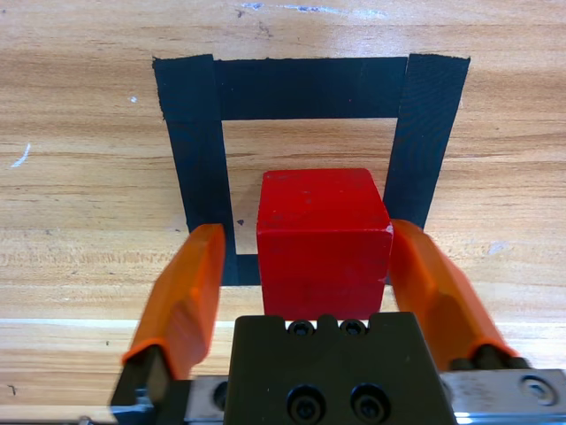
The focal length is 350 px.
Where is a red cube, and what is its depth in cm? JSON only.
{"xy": [325, 238], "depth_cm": 10.2}
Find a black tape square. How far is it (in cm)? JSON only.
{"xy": [304, 88], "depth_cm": 11.7}
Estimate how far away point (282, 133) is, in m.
0.126
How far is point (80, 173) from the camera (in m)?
0.137
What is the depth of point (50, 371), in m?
0.216
